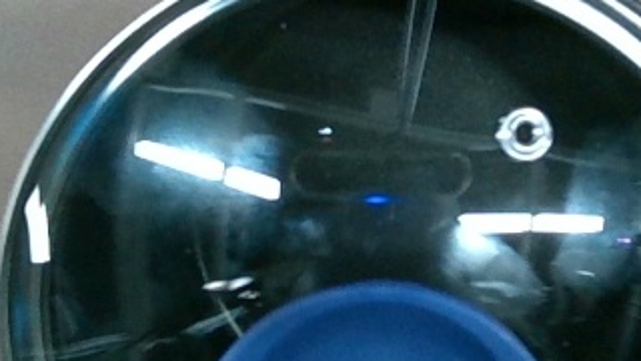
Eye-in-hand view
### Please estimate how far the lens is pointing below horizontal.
~74°

